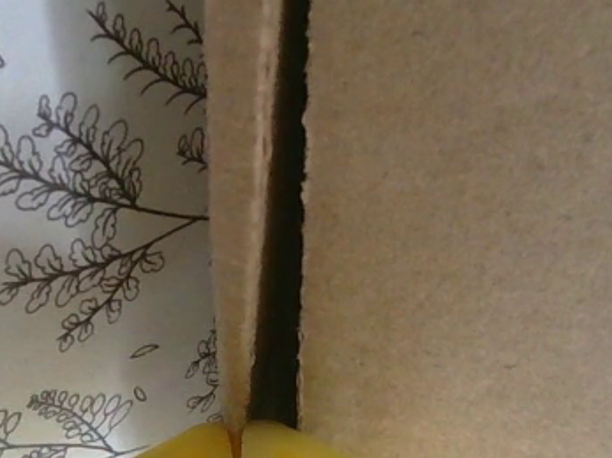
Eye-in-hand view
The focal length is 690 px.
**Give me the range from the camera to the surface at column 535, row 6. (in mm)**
72 millimetres

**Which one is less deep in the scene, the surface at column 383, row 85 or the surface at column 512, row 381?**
The surface at column 383, row 85

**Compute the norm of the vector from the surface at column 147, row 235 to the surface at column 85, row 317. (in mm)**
14 millimetres

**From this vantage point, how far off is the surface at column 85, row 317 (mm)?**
88 millimetres

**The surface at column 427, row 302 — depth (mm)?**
92 millimetres

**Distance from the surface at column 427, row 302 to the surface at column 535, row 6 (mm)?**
38 millimetres

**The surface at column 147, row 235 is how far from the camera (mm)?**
90 millimetres

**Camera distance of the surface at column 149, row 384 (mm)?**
104 millimetres

